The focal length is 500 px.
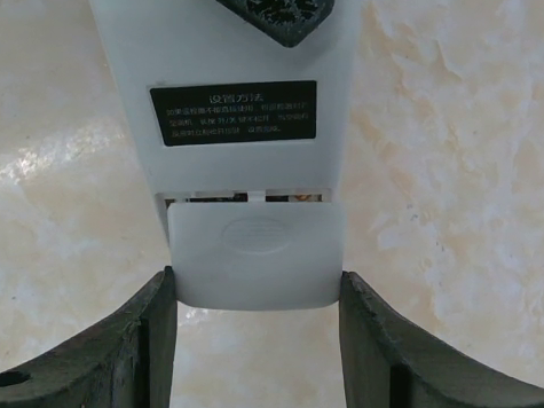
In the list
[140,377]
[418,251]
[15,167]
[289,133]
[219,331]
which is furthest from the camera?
[418,251]

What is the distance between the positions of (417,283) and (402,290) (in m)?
0.010

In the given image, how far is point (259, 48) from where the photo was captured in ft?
0.326

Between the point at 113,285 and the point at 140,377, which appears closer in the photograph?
the point at 140,377

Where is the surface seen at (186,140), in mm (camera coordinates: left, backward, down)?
(20, -118, -15)

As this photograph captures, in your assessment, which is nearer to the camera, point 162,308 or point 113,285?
point 162,308

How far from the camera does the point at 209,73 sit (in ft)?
0.340

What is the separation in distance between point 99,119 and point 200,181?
5.58 inches

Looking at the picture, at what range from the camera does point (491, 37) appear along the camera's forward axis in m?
0.285

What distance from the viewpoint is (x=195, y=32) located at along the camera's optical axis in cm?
9.7

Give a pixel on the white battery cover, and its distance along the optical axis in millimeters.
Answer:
(257, 256), 137 millimeters

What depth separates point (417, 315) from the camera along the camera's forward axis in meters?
0.300

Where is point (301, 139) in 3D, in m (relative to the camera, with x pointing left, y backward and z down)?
(-0.007, -0.120, -0.016)

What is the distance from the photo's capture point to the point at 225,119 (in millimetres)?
113

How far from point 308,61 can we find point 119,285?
0.630ft

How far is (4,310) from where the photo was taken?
0.247 m

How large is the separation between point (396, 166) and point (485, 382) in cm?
22.0

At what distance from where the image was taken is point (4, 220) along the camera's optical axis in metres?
0.241
